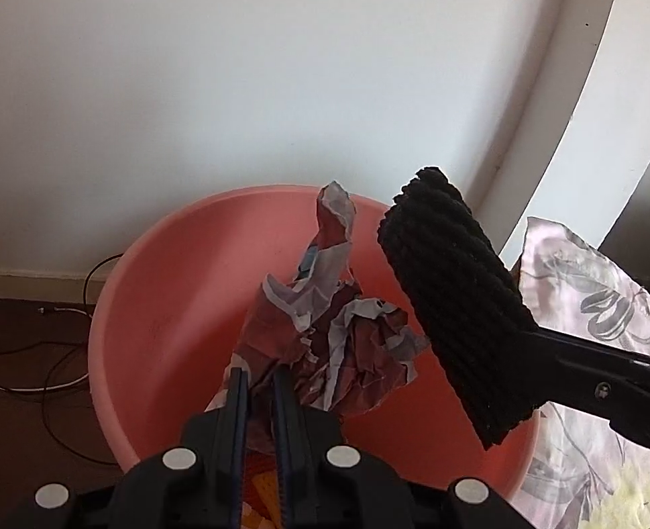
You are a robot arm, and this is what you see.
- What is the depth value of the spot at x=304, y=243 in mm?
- Roughly 283 millimetres
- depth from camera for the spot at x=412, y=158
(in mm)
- Roughly 657 millimetres
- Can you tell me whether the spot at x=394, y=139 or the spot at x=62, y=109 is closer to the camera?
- The spot at x=62, y=109
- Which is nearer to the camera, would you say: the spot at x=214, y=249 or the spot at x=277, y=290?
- The spot at x=277, y=290
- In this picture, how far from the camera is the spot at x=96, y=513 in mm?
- Roughly 61 millimetres
